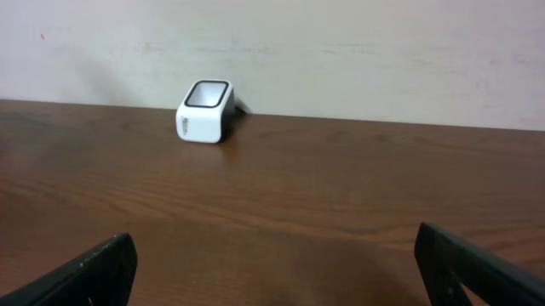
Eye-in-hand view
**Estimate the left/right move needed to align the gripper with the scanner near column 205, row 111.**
Approximately 11.9 cm left.

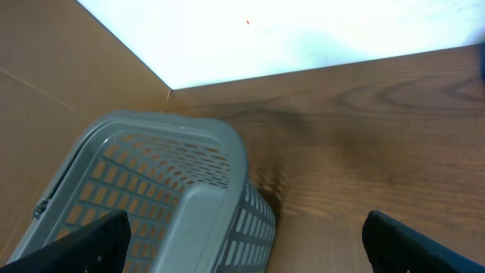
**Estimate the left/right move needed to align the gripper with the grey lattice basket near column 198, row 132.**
Approximately 5.3 cm left.

